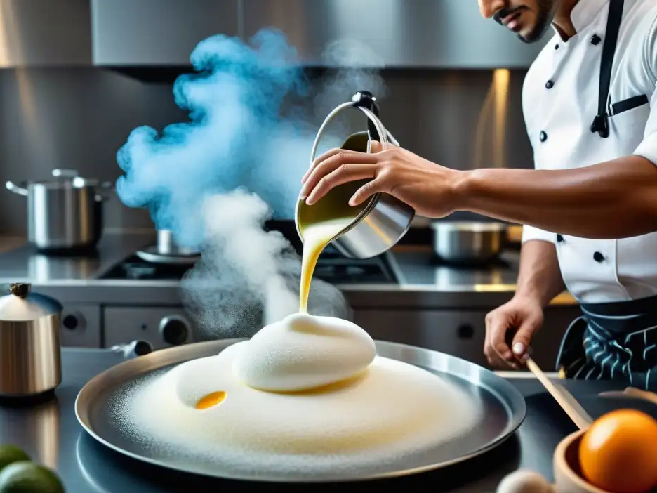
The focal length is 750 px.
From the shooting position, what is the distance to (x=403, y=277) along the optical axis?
279cm

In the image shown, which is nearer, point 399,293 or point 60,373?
point 60,373

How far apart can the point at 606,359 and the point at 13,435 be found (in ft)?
4.12

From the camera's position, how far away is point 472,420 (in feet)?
3.89

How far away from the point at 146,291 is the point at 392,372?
1527 mm

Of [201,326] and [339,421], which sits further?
[201,326]

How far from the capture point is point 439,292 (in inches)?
103

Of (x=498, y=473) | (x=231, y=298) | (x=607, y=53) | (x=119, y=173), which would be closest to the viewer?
(x=498, y=473)

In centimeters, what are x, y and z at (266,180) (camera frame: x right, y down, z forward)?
(-28, -30, 339)

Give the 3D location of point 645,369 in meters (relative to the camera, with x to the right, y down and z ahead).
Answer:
(0.69, 0.27, 1.64)

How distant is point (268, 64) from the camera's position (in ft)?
9.94

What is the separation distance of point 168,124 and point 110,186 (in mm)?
515

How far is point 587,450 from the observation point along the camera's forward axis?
2.75ft

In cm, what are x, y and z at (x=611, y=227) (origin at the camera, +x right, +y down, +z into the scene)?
(49, -3, 132)

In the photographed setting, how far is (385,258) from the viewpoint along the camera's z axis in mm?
3235

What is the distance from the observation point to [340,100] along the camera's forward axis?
335cm

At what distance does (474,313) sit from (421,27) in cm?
114

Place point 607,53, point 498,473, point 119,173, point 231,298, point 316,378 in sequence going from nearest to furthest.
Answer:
point 498,473 < point 316,378 < point 607,53 < point 231,298 < point 119,173

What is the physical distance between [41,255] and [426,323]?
5.35ft

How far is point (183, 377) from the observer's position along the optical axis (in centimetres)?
125

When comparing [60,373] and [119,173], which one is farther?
[119,173]

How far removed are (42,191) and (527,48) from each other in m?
2.01

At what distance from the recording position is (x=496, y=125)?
3.43m
